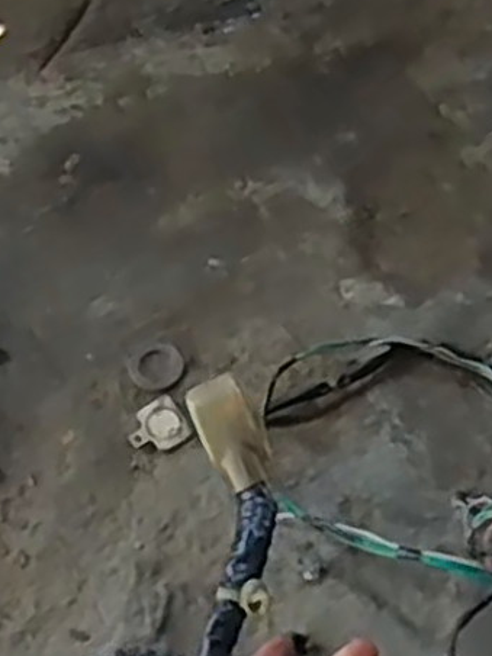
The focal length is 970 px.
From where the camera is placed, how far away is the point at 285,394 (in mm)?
934

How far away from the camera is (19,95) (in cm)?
118.5

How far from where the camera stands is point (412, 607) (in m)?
0.824

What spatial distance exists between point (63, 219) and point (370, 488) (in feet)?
1.489

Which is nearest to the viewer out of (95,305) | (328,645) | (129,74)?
(328,645)

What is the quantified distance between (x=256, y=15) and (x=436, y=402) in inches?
24.36

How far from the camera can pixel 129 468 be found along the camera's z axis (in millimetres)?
911

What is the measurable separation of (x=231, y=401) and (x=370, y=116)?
2.479 feet

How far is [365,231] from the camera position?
105.8 cm

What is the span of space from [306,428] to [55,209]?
393 mm

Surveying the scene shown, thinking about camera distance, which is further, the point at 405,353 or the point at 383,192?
the point at 383,192

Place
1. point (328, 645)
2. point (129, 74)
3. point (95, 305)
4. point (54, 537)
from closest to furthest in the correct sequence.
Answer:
point (328, 645) < point (54, 537) < point (95, 305) < point (129, 74)

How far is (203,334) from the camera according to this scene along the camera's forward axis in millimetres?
985

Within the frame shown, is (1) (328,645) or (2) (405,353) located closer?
(1) (328,645)

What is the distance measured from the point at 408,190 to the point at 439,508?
39.0cm

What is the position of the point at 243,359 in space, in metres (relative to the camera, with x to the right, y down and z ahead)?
(-0.003, 0.030, 0.969)

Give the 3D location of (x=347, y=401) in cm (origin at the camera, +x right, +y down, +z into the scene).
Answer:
(9.4, 6.7, 92.6)

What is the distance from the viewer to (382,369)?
0.938 m

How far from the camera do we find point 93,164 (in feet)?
3.687

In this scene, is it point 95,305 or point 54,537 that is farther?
point 95,305

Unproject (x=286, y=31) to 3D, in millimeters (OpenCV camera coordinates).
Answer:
(54, -389, 1247)

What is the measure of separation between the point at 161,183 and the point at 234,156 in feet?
0.301

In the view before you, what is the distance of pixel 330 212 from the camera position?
1.073 meters
